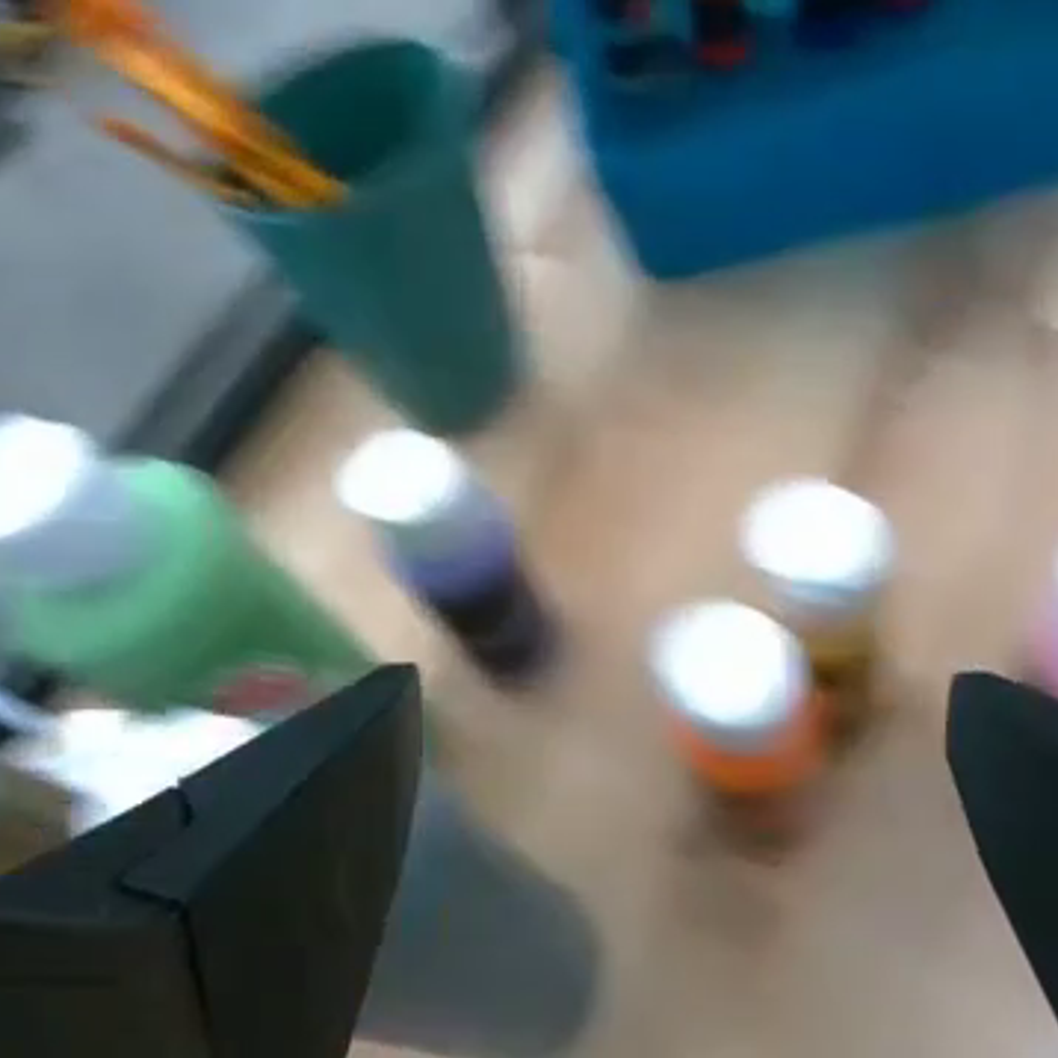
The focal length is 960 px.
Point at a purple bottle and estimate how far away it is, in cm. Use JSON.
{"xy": [409, 489], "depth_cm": 23.6}
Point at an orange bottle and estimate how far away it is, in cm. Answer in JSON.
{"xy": [725, 654], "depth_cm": 19.6}
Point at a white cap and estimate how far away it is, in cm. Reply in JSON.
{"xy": [22, 492], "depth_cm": 17.3}
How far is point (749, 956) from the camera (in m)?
0.256
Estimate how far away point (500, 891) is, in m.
0.187
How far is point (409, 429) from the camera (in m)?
0.382
